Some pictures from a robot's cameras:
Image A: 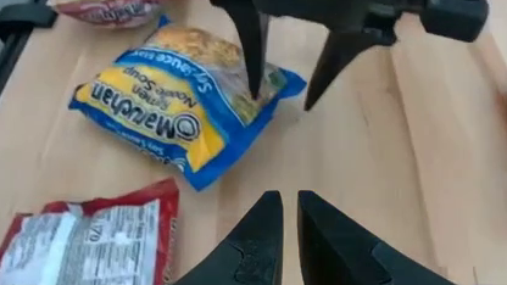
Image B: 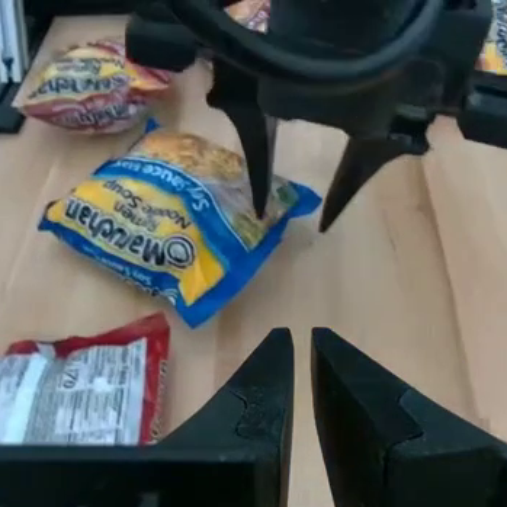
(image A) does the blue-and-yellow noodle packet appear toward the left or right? left
